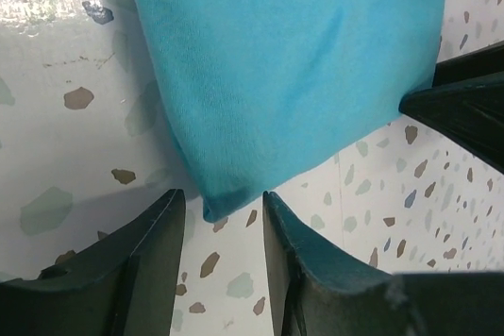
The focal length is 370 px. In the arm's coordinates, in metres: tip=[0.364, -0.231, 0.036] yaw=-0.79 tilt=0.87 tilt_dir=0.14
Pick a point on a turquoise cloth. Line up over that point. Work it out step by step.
Turquoise cloth: pixel (292, 20)
Going straight down, the gripper lands at: (219, 196)
Error right in the image ≈ 0.038 m
Error up in the image ≈ 0.072 m
Image right, in the arm's axes = (cos(yaw), sin(yaw)) = (cos(-0.79), sin(-0.79)) = (0.704, -0.710)
Image up, in the arm's axes = (-sin(yaw), cos(yaw)) = (0.710, 0.704)
Move = error right × image right + error up × image up = 0.038 × (0.704, -0.710) + 0.072 × (0.710, 0.704) = (0.078, 0.024) m
New position = tip + move = (0.364, -0.231) + (0.078, 0.024) = (0.442, -0.207) m
Distance to move = √(0.078² + 0.024²) = 0.082 m
Lined up already (within 0.02 m)? 0.082 ≥ 0.02, so no
